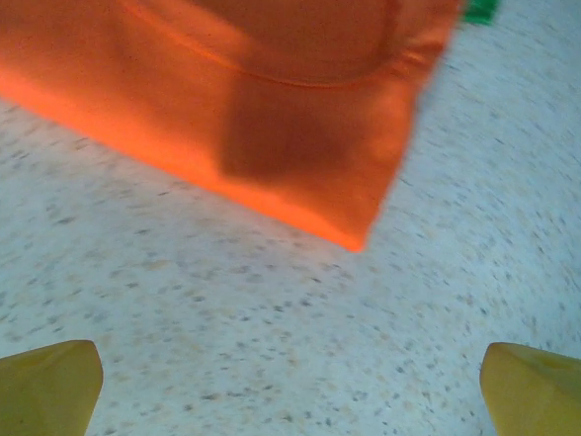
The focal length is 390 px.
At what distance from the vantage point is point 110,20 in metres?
0.146

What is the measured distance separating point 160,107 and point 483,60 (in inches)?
8.04

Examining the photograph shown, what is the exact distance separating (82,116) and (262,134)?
6.8 centimetres

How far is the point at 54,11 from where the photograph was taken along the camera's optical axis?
0.142m

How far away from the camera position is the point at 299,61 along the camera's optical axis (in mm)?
166

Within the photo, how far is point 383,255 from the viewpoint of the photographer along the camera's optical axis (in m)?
0.186

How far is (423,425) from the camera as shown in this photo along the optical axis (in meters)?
0.169

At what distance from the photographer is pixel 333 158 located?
6.30 inches

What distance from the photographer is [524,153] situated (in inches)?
9.06

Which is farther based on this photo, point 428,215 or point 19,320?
point 428,215

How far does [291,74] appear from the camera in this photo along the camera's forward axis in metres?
0.163

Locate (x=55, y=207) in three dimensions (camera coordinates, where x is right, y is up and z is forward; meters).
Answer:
(-0.095, 0.004, 0.152)

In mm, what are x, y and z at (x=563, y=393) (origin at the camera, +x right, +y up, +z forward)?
(48, -31, 67)

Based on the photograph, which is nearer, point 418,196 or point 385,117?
point 385,117

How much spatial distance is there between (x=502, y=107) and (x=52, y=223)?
0.250 m

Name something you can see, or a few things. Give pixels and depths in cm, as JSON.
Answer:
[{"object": "shirt", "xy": [244, 85], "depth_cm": 15.6}]

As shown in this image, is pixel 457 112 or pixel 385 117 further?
pixel 457 112
